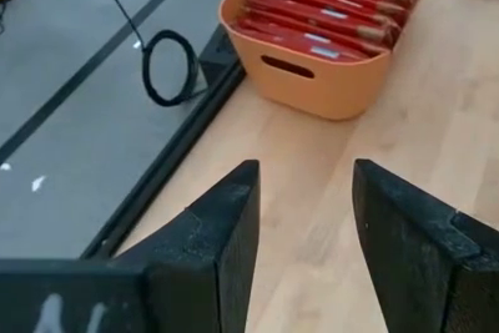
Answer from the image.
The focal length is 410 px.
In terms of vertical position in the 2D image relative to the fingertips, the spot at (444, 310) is further down.
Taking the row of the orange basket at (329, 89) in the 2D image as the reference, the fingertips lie below it.
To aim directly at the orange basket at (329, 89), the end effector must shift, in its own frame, down.
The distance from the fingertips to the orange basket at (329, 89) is 30 centimeters.
